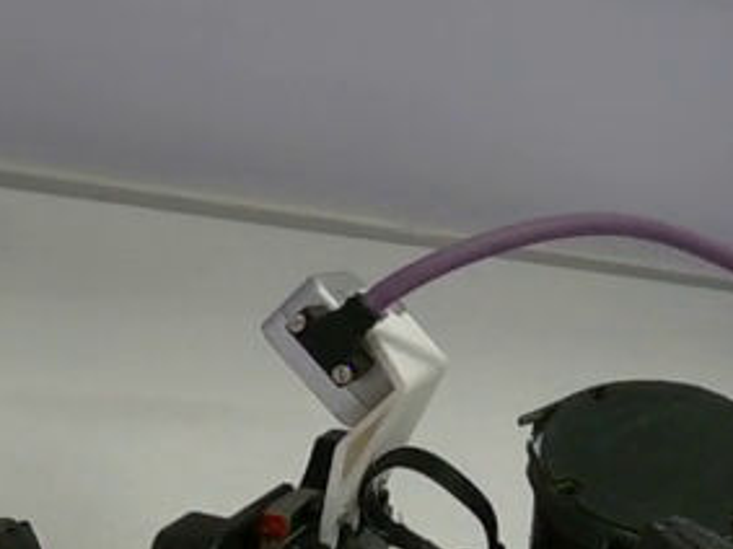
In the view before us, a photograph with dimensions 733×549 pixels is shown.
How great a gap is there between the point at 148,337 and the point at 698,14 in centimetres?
44.9

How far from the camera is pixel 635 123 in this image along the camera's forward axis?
80.4cm

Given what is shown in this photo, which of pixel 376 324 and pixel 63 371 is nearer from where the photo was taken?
pixel 376 324

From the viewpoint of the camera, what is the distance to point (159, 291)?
64.7 cm

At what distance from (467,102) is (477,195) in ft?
0.29

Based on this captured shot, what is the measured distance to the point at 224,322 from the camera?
0.65m

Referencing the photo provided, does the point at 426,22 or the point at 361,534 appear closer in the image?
the point at 361,534

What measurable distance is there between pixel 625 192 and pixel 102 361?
46.6 cm

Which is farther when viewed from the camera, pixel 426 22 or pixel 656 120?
pixel 656 120

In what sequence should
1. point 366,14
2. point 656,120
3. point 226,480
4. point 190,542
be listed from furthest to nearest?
point 656,120 → point 366,14 → point 226,480 → point 190,542

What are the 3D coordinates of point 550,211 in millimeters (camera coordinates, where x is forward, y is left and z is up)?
(847, -151, 50)

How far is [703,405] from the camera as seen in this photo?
236mm

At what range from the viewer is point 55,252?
0.64 m

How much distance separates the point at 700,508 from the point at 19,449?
40.6 centimetres

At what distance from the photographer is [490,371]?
70.2 centimetres

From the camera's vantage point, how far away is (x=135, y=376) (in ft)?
1.93

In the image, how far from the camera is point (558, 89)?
76.7 centimetres

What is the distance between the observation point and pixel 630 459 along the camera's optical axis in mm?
220

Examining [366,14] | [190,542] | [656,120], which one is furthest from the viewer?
[656,120]

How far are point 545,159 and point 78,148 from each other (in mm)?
349

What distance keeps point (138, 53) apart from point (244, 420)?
0.26m

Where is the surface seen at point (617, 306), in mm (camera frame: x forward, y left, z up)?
(816, -202, -27)

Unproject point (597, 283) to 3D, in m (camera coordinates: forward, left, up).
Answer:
(0.831, -0.188, -0.009)
